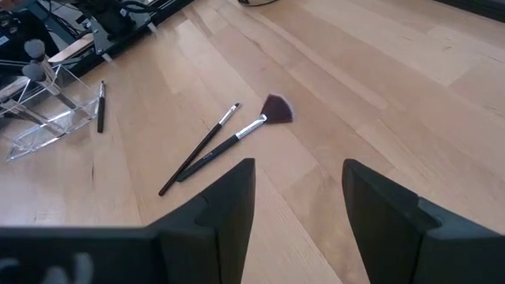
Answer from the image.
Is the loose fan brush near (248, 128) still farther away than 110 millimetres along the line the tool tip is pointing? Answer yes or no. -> yes
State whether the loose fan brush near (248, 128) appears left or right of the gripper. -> left
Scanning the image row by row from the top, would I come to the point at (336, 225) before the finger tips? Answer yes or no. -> no
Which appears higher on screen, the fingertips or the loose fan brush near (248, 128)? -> the loose fan brush near (248, 128)
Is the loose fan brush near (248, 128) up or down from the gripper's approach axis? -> down
